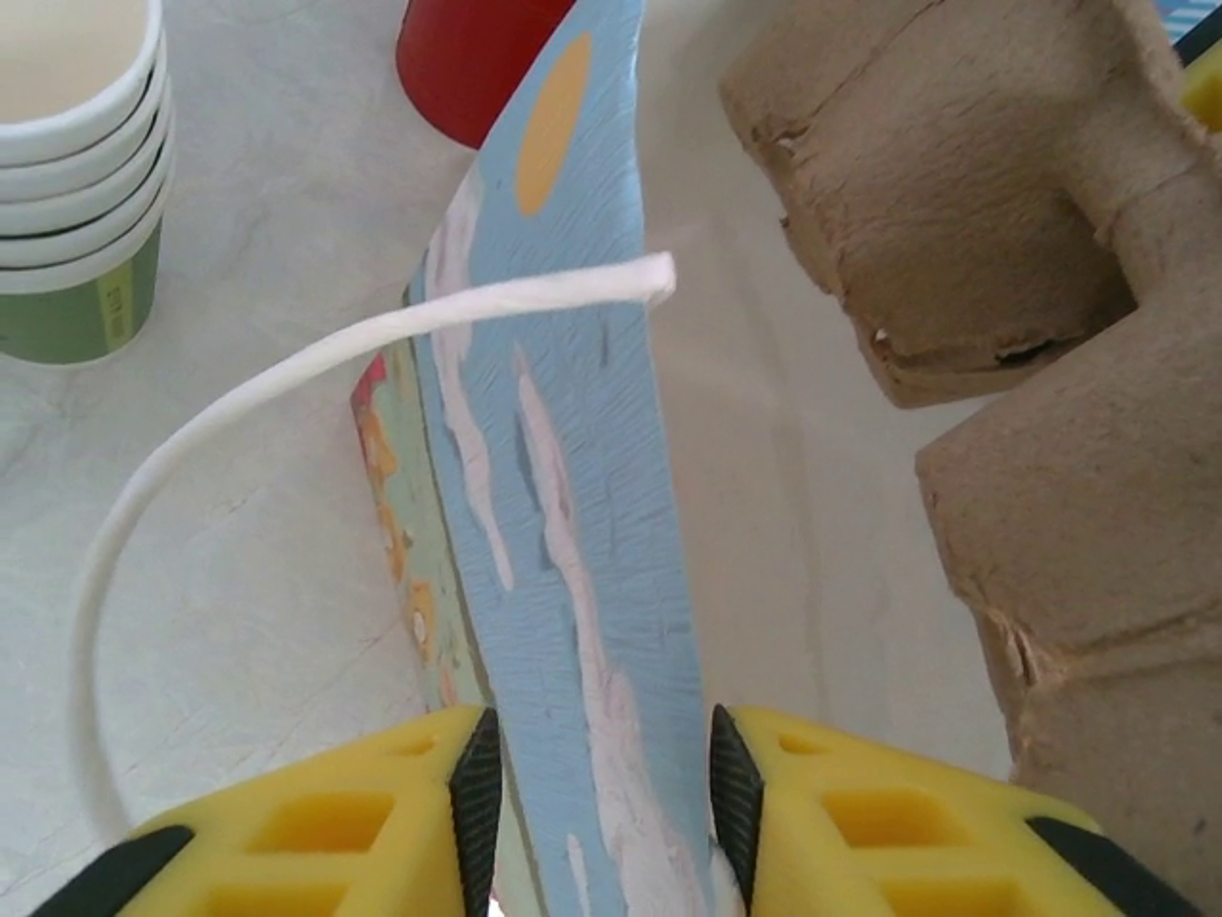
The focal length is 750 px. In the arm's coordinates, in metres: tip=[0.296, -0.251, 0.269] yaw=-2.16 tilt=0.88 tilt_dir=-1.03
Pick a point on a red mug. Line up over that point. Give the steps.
Red mug: pixel (478, 58)
Where the gripper would land: (324, 717)
Gap right in the image ≈ 0.029 m
Gap up in the image ≈ 0.293 m
Image right, in the arm's axes = (cos(yaw), sin(yaw)) = (cos(-2.16), sin(-2.16)) = (-0.556, -0.831)
Image up, in the arm's axes = (-sin(yaw), cos(yaw)) = (0.831, -0.556)
Move = gap right * image right + gap up * image up = 0.029 * (-0.556, -0.831) + 0.293 * (0.831, -0.556) = (0.227, -0.187) m
New position = tip + move = (0.296, -0.251) + (0.227, -0.187) = (0.523, -0.438) m
Distance to move = sqrt(0.227^2 + (-0.187)^2) = 0.294 m
Already lined up (within 0.02 m)? 0.294 >= 0.02, so no
